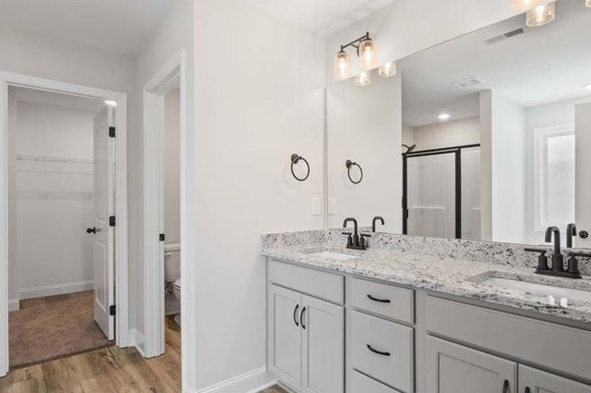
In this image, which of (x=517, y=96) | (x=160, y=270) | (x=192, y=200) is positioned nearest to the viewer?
(x=517, y=96)

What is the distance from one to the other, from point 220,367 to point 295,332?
0.49m

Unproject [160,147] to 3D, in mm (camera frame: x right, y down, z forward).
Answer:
(-1050, -379, 2813)

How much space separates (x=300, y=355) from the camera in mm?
2054

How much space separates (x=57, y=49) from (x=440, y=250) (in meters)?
3.04

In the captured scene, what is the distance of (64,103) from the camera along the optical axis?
4.30 meters

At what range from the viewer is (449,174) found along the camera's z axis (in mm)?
2026

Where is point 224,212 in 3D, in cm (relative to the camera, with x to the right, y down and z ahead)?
(-42, 10, 216)

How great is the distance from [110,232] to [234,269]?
1405 mm

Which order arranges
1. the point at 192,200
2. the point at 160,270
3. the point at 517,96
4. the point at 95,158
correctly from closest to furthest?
the point at 517,96
the point at 192,200
the point at 160,270
the point at 95,158

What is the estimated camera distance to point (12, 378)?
245 centimetres

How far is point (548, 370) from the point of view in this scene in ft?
3.74

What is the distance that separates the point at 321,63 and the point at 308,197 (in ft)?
3.30

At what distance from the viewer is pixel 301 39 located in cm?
257

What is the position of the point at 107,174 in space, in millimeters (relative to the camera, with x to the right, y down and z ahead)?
(-1587, -182, 3048)

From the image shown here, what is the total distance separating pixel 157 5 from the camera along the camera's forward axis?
7.64 feet

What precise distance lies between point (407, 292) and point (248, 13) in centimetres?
191

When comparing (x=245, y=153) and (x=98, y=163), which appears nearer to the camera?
(x=245, y=153)

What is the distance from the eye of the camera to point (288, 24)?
98.6 inches

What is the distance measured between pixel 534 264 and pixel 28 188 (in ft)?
16.7

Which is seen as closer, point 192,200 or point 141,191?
point 192,200

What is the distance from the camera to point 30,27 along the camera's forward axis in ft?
8.42
